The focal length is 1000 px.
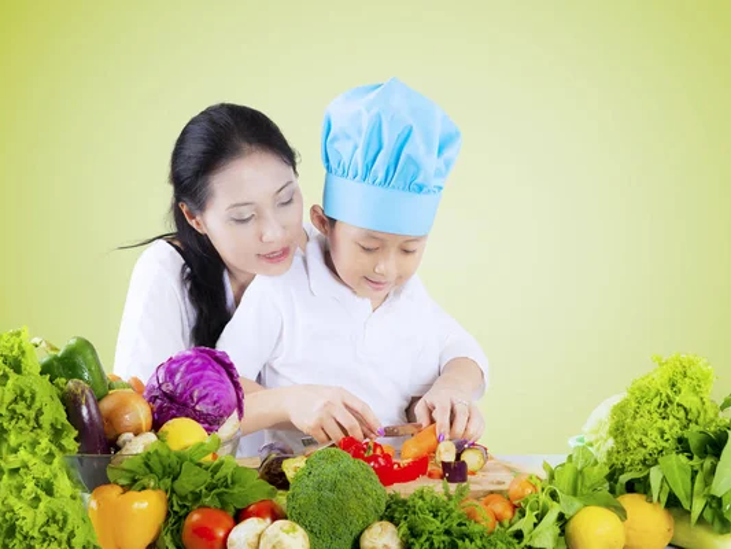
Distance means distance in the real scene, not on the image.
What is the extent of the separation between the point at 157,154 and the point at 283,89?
1.82 ft

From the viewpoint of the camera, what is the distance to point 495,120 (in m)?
4.27

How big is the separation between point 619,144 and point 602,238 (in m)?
0.42

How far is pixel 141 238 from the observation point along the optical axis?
3886 mm

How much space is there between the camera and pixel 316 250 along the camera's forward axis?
8.84 ft

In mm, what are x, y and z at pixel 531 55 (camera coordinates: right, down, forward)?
(715, -943, 4288)

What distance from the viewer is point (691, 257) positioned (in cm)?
453

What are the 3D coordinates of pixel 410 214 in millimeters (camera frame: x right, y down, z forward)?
(111, -146, 2433)

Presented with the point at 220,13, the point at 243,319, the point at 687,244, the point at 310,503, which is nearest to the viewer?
the point at 310,503

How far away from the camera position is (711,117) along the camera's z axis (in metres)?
4.44

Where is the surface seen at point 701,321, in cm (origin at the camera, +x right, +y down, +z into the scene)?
(155, 22, 458)

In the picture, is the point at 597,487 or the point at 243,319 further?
the point at 243,319

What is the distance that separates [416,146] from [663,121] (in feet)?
7.92

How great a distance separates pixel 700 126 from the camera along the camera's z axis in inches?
175

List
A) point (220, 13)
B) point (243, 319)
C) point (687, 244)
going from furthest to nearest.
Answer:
point (687, 244), point (220, 13), point (243, 319)

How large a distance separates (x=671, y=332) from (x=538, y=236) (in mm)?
803

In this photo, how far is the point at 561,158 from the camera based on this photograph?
14.3 ft

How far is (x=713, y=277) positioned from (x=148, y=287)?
9.39ft

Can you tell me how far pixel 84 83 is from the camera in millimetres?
3772

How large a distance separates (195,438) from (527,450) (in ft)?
10.1

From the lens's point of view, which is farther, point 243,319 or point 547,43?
point 547,43

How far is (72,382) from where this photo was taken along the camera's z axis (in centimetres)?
154

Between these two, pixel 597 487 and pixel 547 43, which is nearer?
pixel 597 487
